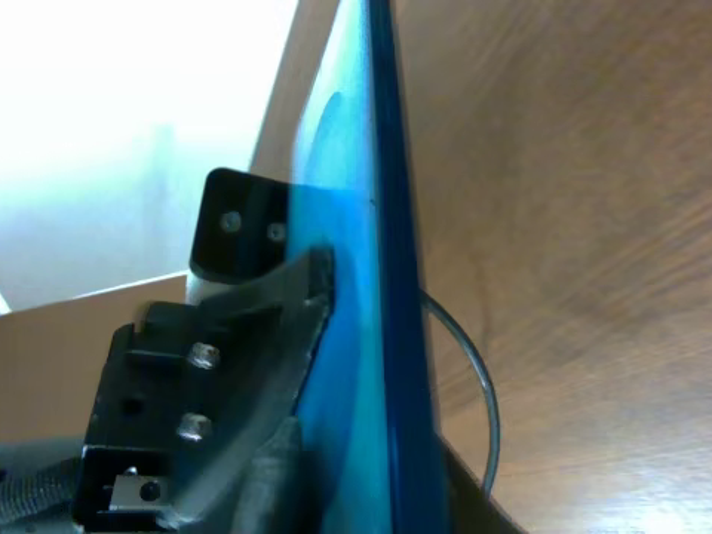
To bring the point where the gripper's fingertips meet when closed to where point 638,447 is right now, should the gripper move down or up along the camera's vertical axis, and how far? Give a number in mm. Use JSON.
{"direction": "down", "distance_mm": 67}

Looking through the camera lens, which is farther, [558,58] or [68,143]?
[68,143]

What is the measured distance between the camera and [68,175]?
0.598m

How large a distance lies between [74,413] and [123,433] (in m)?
0.729

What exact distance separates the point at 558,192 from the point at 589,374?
110mm

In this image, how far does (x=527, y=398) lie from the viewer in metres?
0.330

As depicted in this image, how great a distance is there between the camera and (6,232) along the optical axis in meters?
0.645

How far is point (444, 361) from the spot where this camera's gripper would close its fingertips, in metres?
0.320

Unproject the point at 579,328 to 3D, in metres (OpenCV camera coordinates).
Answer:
(0.133, 0.037, 0.283)

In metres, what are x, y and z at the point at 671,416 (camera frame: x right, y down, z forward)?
(0.164, 0.078, 0.246)

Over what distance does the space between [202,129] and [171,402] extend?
52.3cm

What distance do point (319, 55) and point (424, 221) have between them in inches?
8.58

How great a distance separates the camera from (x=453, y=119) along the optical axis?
0.339 metres

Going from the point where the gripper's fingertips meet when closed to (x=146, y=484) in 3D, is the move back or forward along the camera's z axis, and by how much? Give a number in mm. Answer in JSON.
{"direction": "forward", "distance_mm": 47}

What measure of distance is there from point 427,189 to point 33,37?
376 mm

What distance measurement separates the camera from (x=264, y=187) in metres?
0.196

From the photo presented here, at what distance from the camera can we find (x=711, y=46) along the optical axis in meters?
0.199

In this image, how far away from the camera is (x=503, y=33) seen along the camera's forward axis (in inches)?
11.37

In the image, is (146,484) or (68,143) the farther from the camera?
(68,143)

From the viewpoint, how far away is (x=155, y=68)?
50.9cm

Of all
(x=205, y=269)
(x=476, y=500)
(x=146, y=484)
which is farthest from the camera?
(x=205, y=269)

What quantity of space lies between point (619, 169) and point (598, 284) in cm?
6.4

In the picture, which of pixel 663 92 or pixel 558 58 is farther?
pixel 558 58

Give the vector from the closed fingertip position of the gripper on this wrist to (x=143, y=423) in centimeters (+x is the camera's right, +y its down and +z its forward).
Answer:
(-7.0, 1.6, 6.1)

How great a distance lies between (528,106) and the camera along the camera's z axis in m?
0.283

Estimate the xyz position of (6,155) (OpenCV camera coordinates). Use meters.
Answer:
(-0.386, -0.124, 0.535)

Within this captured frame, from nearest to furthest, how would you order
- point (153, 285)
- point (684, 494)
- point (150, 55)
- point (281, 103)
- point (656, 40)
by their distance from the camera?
point (656, 40) → point (684, 494) → point (150, 55) → point (281, 103) → point (153, 285)
